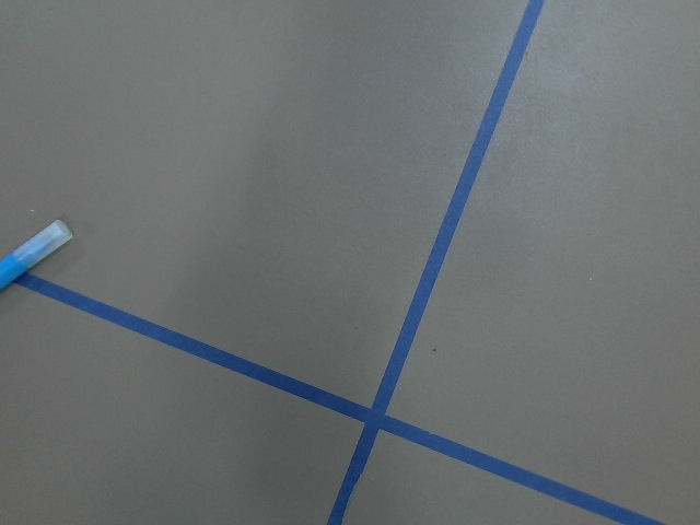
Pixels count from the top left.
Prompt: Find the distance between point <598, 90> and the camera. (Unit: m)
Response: About 0.347 meters from the camera.

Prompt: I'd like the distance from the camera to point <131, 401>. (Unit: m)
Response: Depth: 0.342 meters.

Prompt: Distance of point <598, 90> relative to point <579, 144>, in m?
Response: Estimated: 0.041 meters.

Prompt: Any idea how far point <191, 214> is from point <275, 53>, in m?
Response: Roughly 0.128 meters in a straight line.

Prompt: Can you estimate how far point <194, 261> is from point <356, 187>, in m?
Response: My estimate is 0.123 meters.

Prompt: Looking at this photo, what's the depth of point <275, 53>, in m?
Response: It's about 0.356 meters away.

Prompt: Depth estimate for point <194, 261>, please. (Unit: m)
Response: The depth is 0.347 meters.

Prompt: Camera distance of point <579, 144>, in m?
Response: Approximately 0.345 meters.

